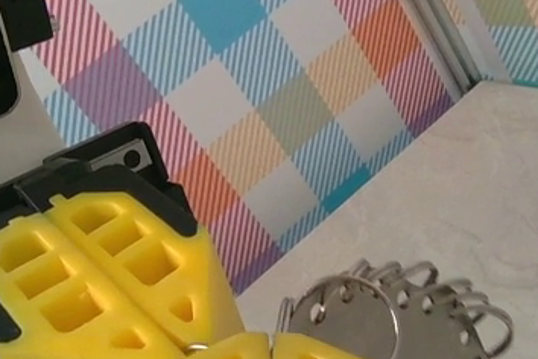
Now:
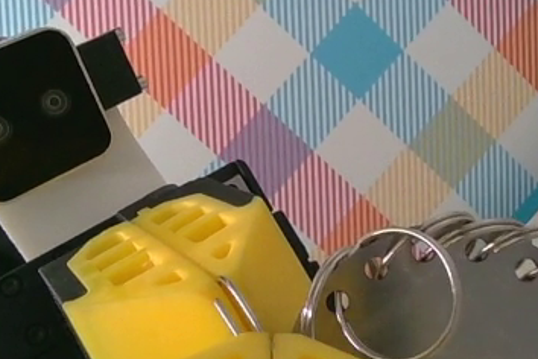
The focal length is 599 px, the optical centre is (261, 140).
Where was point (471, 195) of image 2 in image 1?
[304, 164]
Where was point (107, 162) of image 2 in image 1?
moved
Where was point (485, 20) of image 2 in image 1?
[347, 3]
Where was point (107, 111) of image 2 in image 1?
moved
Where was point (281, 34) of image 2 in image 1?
out of view
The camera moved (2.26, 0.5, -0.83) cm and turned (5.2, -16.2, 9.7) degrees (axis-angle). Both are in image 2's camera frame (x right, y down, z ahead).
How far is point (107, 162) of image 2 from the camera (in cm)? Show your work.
Match in image 1: it moved, so can't triangulate
Depth by eye ≈ 18.9 cm
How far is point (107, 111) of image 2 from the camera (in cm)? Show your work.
Match in image 1: it moved, so can't triangulate
Depth by eye ≈ 18.8 cm
